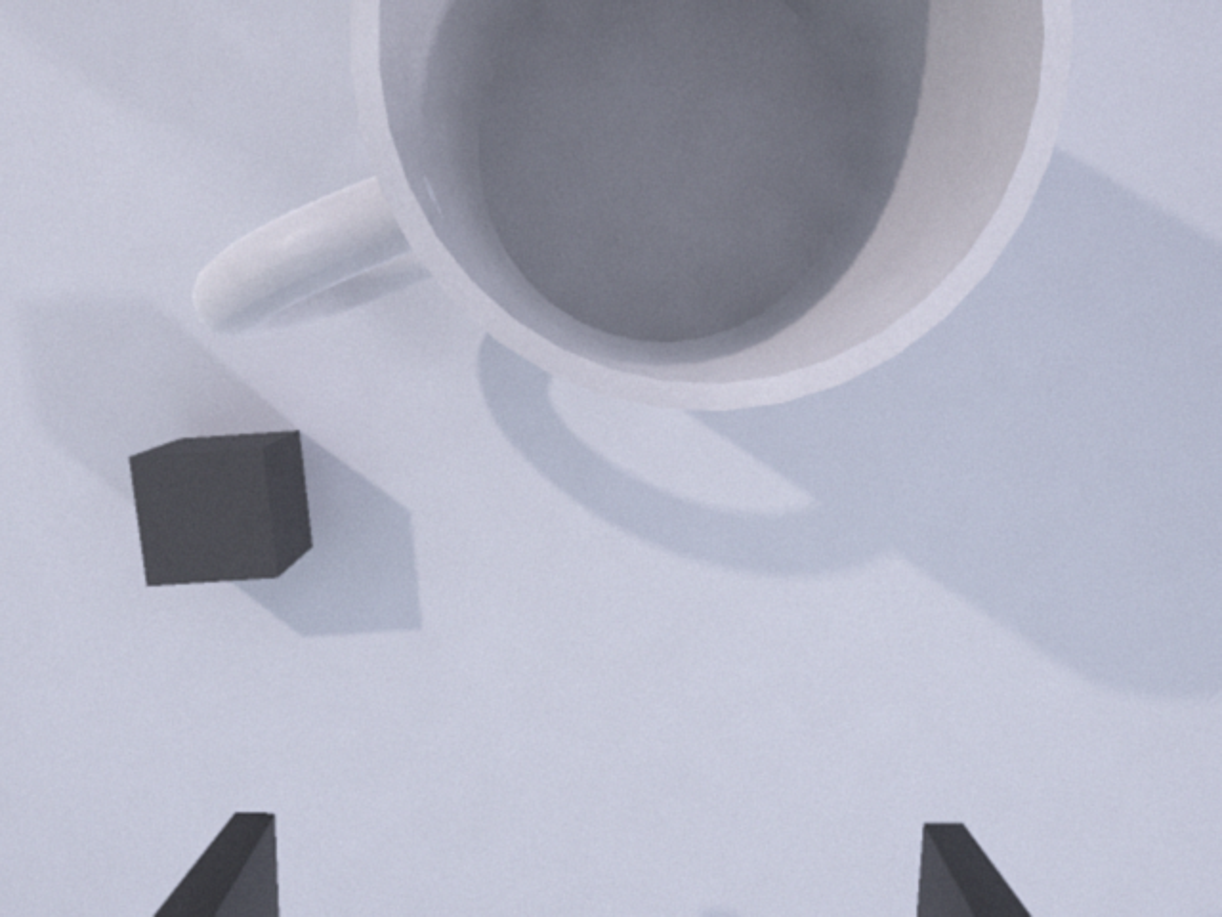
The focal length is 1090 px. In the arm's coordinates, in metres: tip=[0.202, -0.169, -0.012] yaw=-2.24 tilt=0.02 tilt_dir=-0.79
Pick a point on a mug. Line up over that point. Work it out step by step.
Mug: at (674, 182)
Spot straight below the gripper: (600, 690)
Gap right in the picture ≈ 0.013 m
Gap up in the picture ≈ 0.102 m
Picture right, in the arm's axes = (cos(yaw), sin(yaw)) = (cos(-2.24), sin(-2.24)) = (-0.620, -0.784)
Picture up, in the arm's axes = (-sin(yaw), cos(yaw)) = (0.784, -0.620)
Move = gap right · picture right + gap up · picture up = 0.013 · (-0.620, -0.784) + 0.102 · (0.784, -0.620) = (0.072, -0.073) m
Goal = tip + move = (0.202, -0.169) + (0.072, -0.073) = (0.274, -0.242) m
Length of the move = √(0.072² + (-0.073)²) = 0.103 m
Lined up already (within 0.02 m)? 0.103 ≥ 0.02, so no
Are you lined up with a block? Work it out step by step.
Block: at (222, 507)
Spot straight below the gripper: (600, 690)
Gap right in the picture ≈ -0.068 m
Gap up in the picture ≈ 0.042 m
Picture right, in the arm's axes = (cos(yaw), sin(yaw)) = (cos(-2.24), sin(-2.24)) = (-0.620, -0.784)
Picture up, in the arm's axes = (-sin(yaw), cos(yaw)) = (0.784, -0.620)
Move = gap right · picture right + gap up · picture up = -0.068 · (-0.620, -0.784) + 0.042 · (0.784, -0.620) = (0.075, 0.027) m
Goal = tip + move = (0.202, -0.169) + (0.075, 0.027) = (0.277, -0.142) m
Length of the move = √(0.075² + 0.027²) = 0.080 m
Lined up (within 0.02 m)? 0.080 ≥ 0.02, so no
